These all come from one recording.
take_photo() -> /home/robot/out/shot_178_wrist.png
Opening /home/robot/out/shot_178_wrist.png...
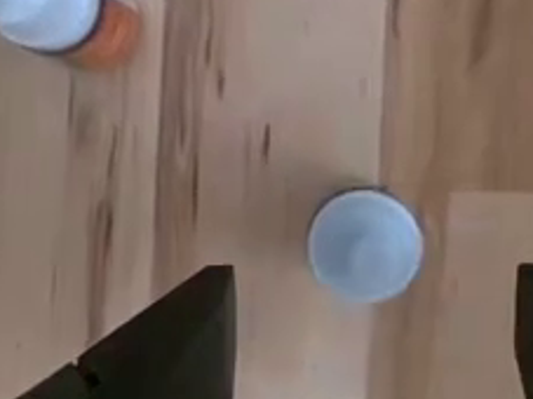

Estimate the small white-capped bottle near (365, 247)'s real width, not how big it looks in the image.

1.7 centimetres.

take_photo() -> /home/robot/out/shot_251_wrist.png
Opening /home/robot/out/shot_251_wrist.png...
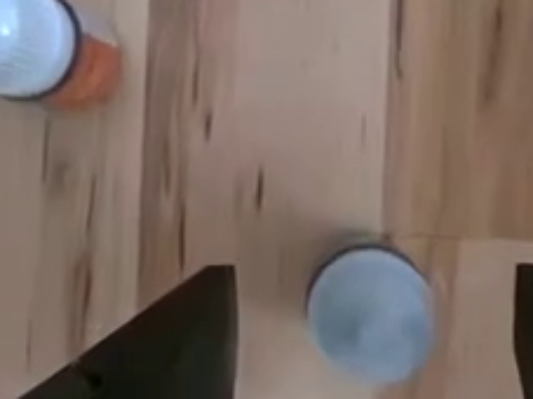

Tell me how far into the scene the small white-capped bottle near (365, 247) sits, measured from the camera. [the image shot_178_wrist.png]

11.0 centimetres.

